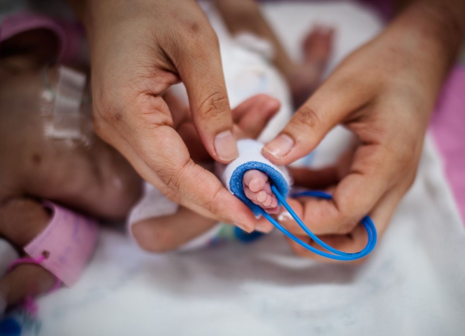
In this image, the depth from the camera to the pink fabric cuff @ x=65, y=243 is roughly 29 cm.
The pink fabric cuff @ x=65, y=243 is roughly 4 cm across.
